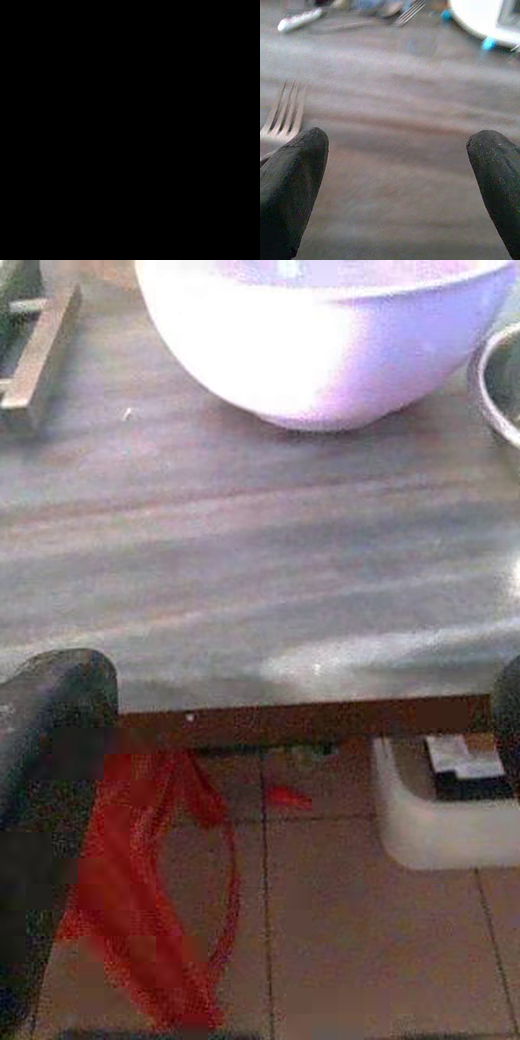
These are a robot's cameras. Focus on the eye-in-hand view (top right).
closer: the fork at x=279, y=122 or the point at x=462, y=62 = fork at x=279, y=122
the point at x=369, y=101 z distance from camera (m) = 0.154
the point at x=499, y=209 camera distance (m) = 0.075
